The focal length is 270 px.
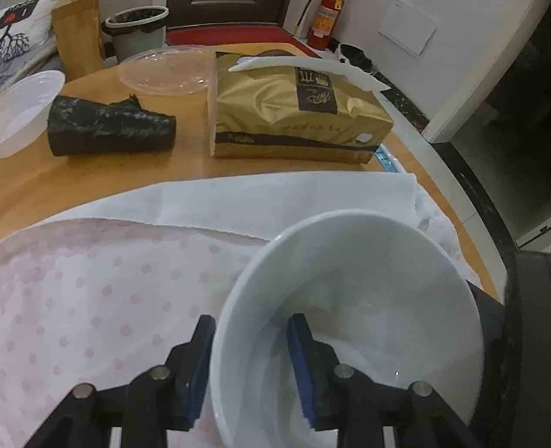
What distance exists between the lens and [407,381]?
0.377ft

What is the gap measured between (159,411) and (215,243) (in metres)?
0.133

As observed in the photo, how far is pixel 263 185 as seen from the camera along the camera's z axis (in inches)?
8.01

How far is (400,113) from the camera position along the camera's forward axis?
1352 mm

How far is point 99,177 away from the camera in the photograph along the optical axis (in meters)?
0.191

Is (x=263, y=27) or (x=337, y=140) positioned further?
(x=263, y=27)

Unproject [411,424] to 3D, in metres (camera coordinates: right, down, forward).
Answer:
(0.040, 0.053, 0.050)

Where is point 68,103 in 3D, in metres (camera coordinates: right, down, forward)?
(-0.180, -0.116, 0.167)

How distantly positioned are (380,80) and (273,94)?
1.581 m

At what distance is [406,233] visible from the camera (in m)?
0.115

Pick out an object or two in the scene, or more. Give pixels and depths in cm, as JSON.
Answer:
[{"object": "round wooden desk", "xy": [37, 176], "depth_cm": 17.5}, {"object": "pink dotted cloth", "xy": [59, 307], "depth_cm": 13.3}, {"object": "glossy white ceramic bowl", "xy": [350, 342], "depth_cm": 14.3}]

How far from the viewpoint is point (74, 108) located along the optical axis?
168 millimetres

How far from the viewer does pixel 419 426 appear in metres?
0.047

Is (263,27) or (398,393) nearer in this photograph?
(398,393)

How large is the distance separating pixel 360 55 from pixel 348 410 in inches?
68.97

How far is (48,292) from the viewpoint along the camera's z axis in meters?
0.134

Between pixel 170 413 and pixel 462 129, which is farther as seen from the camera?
pixel 462 129

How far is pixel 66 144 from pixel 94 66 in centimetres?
66.9
